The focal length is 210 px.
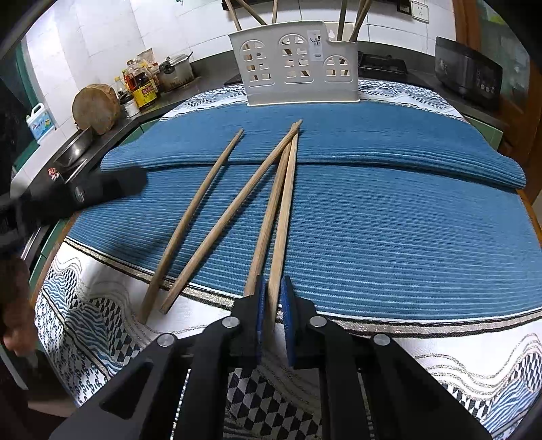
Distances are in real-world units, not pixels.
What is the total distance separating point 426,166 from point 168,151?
0.318 metres

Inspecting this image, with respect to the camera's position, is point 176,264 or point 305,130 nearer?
point 176,264

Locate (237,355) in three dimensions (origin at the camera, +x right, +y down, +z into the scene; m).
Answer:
(-0.012, 0.045, 0.065)

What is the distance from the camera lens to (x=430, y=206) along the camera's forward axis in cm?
14.0

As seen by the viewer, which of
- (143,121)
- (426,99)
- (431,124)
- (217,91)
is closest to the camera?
(431,124)

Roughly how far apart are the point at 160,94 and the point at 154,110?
352mm

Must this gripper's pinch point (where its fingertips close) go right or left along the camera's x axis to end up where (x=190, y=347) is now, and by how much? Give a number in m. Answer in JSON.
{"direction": "left", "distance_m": 0.033}

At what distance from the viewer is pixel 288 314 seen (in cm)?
8.8

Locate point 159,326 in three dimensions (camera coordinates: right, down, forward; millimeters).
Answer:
(-80, 69, 123)

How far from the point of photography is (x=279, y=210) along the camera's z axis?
165 mm

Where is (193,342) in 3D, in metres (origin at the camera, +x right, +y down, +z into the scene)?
(-0.031, 0.045, 0.072)

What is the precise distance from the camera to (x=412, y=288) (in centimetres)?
10.8

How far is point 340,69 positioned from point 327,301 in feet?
1.026

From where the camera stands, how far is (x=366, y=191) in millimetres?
162

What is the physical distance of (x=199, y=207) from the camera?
0.188 m

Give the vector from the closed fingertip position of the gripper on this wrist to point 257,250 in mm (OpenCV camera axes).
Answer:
(-10, -23, 13)

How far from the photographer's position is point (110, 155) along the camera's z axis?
0.956 feet

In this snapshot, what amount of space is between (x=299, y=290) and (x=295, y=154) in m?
0.134

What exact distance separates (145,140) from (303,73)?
0.317 meters

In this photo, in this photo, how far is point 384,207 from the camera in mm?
149

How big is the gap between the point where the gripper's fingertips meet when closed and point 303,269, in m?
0.024

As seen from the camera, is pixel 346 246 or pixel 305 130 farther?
pixel 305 130

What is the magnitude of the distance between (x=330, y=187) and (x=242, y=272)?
4.03 inches

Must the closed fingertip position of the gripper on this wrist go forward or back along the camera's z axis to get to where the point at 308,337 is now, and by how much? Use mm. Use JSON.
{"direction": "back", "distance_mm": 56}

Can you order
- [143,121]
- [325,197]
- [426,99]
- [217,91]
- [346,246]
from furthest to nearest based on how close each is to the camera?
[143,121] > [217,91] > [426,99] > [325,197] > [346,246]

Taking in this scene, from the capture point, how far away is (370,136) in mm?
199

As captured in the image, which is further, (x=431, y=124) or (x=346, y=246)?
(x=431, y=124)
